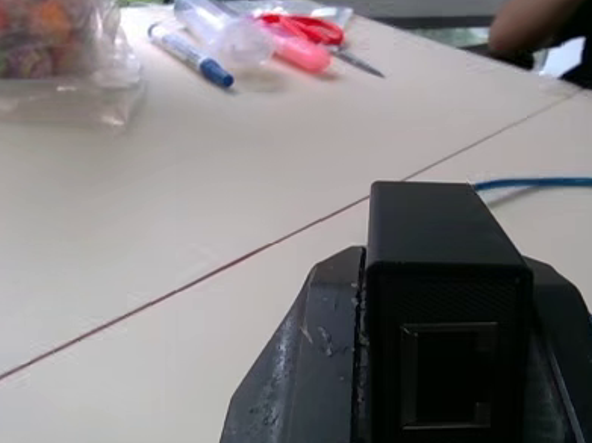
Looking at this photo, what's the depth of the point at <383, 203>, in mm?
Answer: 91 mm
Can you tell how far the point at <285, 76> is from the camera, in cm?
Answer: 50.2 cm
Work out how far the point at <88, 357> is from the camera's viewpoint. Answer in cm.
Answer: 20.9 cm
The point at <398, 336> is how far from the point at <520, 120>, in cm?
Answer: 45.5 cm
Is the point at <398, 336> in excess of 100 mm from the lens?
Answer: No
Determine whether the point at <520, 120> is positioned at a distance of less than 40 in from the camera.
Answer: Yes
